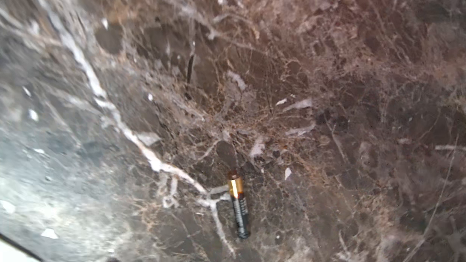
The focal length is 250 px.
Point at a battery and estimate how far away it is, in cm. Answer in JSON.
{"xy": [235, 180], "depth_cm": 18.0}
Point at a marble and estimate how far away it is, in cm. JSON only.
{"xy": [105, 53], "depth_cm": 15.0}
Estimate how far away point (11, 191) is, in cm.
15.1
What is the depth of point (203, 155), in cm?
17.3
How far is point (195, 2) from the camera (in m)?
0.16
